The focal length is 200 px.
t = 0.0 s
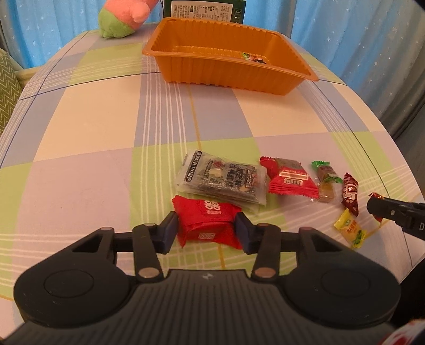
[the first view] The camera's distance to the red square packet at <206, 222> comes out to 0.140 metres.
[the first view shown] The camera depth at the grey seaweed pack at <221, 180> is 0.179 metres.
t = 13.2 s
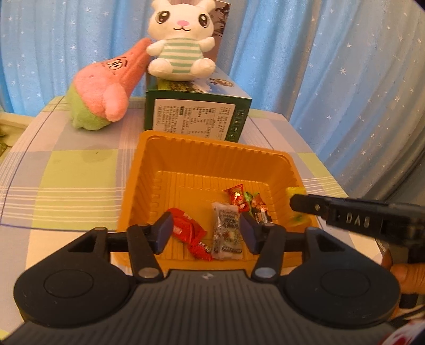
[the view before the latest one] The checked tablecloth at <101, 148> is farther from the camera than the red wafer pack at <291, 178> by 0.038 metres.
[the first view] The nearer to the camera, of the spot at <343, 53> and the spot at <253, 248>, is the spot at <253, 248>.
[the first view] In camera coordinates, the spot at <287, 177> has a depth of 0.171 metres.
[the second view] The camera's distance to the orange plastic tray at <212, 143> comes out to 0.325 metres.
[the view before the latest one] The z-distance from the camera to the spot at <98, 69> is 0.311 metres.
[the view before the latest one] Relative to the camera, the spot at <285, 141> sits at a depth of 0.251 metres.
